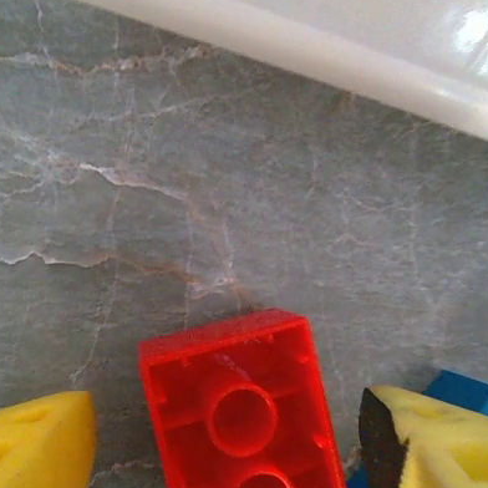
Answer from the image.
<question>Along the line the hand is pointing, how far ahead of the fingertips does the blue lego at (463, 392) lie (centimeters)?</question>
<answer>1.5 cm</answer>
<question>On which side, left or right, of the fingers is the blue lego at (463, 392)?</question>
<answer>right</answer>
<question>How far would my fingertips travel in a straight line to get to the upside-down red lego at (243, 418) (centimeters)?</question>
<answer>0.4 cm</answer>
